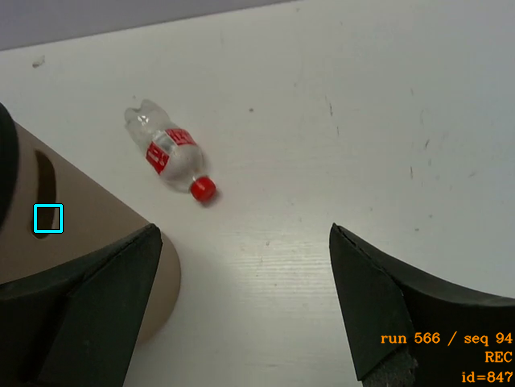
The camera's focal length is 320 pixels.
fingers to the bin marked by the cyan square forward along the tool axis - 3 cm
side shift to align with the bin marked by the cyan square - 13 cm to the left
